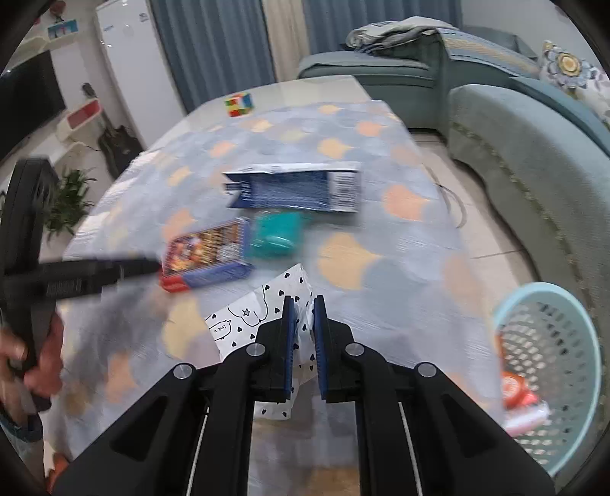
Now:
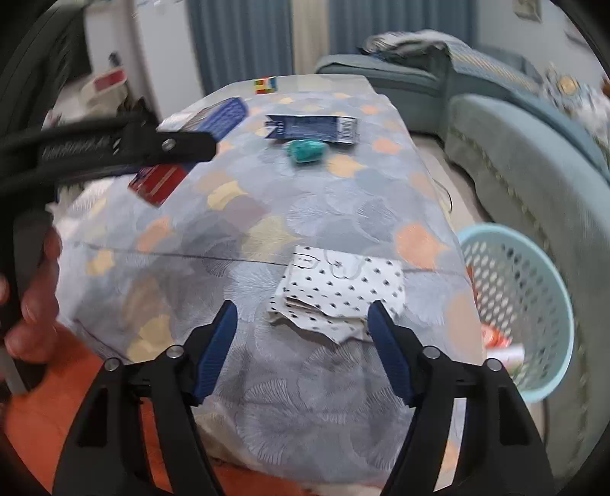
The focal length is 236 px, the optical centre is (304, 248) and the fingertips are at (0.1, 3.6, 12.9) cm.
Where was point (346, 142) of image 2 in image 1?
[345, 210]
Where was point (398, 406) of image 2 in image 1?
out of view
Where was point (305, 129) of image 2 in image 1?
[282, 192]
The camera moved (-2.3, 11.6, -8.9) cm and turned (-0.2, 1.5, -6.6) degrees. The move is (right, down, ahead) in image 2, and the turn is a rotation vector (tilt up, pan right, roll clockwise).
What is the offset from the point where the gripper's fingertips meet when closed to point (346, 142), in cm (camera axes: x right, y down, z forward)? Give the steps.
In image 1: (345, 210)
Lens distortion: too large to triangulate
Depth by eye ≈ 29.1 cm
Right of the camera ≈ 5.7 cm
Down from the camera ≈ -14.3 cm
From the fingertips = (right, down, depth) - fingertips = (5.7, -14.3, 29.1) - (0.1, 3.6, 12.9) = (5.6, -17.9, 16.2) cm
If I closed now, would that point be between the fingertips? no
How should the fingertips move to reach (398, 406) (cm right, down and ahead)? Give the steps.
In image 1: out of view, so can't triangulate
Depth by eye ≈ 11.1 cm
Right of the camera ≈ 5.7 cm
Down from the camera ≈ 9.6 cm
From the fingertips = (right, down, depth) - fingertips = (5.7, 9.6, 11.1) - (0.1, 3.6, 12.9) = (5.6, 6.0, -1.8) cm
If I closed now, would that point be between the fingertips? no
